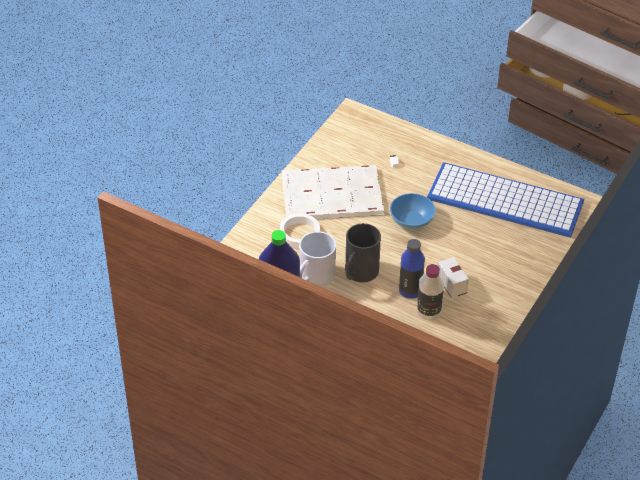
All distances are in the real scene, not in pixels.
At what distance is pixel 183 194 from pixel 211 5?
96.8 cm

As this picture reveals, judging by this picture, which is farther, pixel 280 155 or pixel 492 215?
pixel 280 155

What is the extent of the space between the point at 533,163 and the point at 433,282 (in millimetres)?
1604

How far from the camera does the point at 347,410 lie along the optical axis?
2.923 meters

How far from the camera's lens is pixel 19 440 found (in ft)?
13.042

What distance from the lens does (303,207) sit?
353.2cm

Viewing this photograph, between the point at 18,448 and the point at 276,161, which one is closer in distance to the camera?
the point at 18,448

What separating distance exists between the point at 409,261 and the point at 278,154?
5.105 feet

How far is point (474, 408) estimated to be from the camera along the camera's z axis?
2.701m

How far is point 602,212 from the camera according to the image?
9.684 ft

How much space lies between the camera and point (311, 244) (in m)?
3.387

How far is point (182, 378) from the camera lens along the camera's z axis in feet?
10.419

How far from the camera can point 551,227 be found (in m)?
3.495

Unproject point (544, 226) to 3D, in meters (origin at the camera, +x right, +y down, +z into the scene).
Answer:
(0.533, -0.032, 3.497)

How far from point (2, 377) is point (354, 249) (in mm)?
1309

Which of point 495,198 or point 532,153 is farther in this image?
point 532,153

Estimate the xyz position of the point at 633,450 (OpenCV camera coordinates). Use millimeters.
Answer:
(843, 566, 3967)
